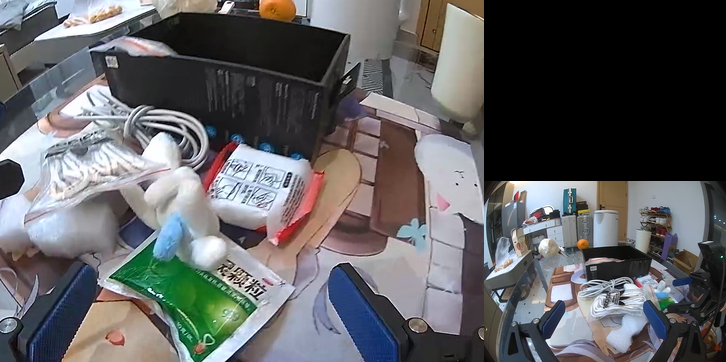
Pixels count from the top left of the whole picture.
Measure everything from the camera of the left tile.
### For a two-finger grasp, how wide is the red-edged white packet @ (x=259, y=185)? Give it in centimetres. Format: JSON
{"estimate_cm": 5.2}

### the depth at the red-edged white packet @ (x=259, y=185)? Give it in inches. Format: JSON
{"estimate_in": 6.1}

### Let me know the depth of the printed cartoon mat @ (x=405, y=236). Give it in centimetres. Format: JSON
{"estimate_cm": 14.7}

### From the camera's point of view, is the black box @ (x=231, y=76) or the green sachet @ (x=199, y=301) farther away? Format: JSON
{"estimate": "black box"}

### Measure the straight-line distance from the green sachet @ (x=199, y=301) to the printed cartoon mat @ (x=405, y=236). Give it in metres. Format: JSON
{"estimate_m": 0.133}

